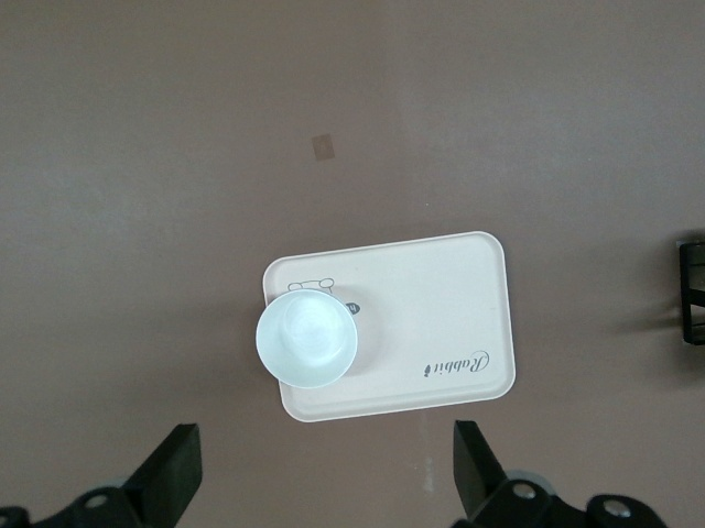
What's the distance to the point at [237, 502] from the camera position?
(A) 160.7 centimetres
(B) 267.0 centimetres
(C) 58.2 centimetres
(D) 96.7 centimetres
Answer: C
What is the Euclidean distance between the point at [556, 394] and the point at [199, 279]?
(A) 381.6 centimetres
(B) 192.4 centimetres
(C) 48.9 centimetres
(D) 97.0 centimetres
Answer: C
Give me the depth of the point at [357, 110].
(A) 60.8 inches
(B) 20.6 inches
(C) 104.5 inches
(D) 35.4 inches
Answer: B
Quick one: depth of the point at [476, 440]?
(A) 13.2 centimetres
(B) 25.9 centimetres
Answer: A
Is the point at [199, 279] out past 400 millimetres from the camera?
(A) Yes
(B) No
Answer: A
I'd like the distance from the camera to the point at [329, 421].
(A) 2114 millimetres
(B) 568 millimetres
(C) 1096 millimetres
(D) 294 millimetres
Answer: B
